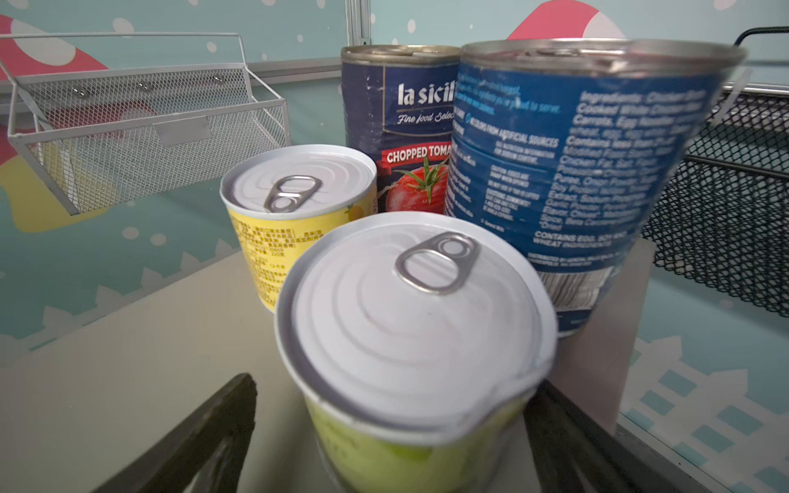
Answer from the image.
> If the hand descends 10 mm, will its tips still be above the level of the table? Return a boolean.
true
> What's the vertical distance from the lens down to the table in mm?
119 mm
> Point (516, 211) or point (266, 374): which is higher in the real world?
point (516, 211)
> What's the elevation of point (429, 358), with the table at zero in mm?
60 mm
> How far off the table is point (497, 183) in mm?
72 mm
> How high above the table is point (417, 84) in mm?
96 mm
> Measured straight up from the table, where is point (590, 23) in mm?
118 mm
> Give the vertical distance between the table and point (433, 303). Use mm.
59 mm
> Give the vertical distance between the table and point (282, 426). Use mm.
0 mm
